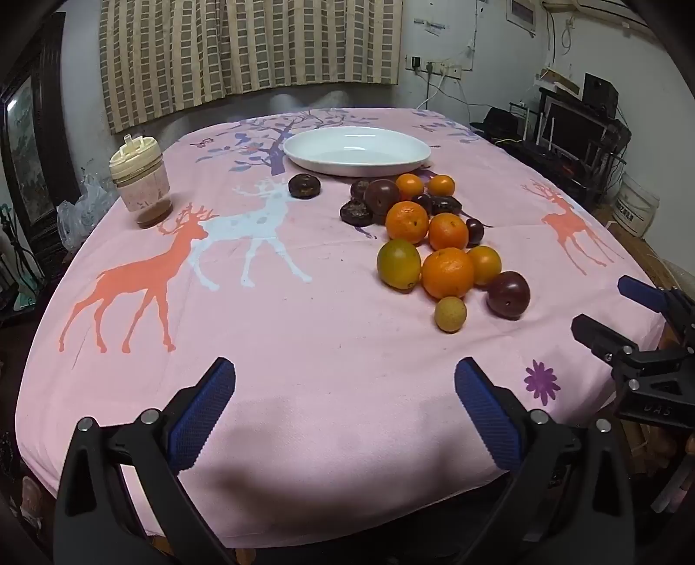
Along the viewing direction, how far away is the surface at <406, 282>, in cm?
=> roughly 20.9 centimeters
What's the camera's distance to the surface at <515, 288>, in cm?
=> roughly 18.1 centimeters
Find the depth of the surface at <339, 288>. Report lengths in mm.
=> roughly 222 millimeters
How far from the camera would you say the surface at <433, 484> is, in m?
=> roughly 0.111 meters
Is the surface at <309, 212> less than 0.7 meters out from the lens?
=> yes
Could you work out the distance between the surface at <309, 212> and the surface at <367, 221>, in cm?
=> roughly 7.2 centimeters
